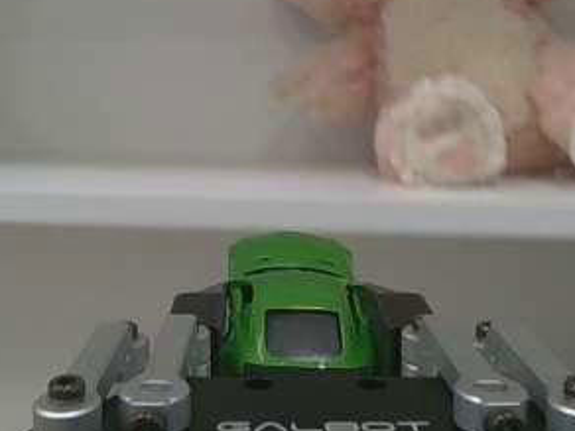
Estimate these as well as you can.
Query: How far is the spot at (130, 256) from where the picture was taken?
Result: Approximately 66.1 cm
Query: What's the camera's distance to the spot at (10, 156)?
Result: Approximately 63.9 cm
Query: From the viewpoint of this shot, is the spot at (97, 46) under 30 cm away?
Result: No
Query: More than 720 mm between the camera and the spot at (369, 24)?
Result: No
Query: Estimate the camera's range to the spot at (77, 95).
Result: Approximately 64.0 cm
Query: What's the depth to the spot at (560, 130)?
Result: Approximately 45.9 cm
